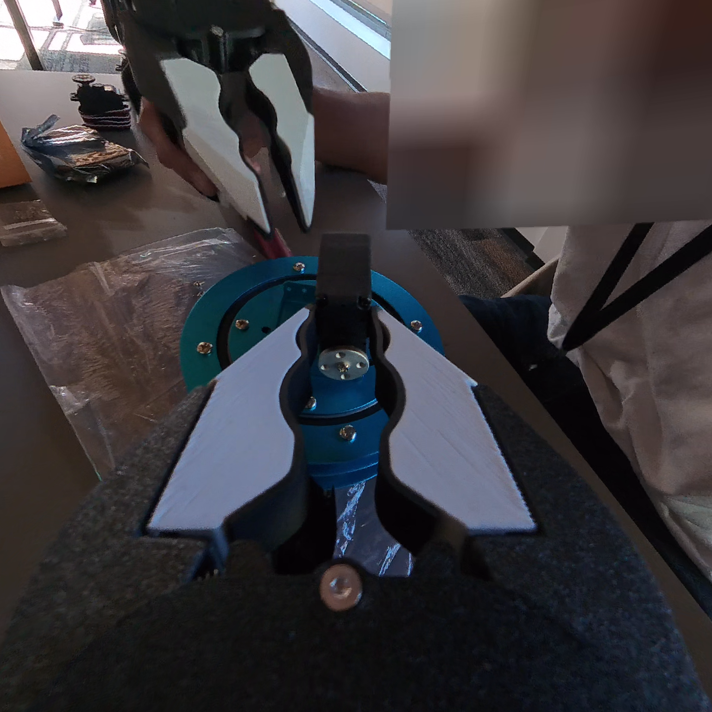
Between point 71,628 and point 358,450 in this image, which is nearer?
point 71,628

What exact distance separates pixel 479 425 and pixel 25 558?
205mm

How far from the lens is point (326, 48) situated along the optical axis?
3.316 meters

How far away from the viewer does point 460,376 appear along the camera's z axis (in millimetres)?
99

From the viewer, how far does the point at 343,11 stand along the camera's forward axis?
3.043 m

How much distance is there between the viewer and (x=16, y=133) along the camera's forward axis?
37.4 cm

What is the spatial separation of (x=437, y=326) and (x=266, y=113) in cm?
18.7

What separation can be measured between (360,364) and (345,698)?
108 mm

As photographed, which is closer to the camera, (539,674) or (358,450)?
(539,674)

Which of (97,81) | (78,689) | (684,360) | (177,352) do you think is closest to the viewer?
(78,689)

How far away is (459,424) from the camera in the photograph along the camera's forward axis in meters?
0.084

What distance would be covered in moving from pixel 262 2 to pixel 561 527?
0.919 ft

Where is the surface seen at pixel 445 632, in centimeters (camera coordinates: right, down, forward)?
(1.1, 3.5, 4.9)

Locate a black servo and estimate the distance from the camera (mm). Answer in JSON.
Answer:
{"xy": [342, 267], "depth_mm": 136}

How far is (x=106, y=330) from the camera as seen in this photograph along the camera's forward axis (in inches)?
9.58

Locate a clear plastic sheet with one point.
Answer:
[103,324]

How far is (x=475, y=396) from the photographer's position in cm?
9.2

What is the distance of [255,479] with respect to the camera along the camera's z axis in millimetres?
71

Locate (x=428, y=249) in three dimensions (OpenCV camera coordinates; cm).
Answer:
(32.9, -49.0, 170.1)
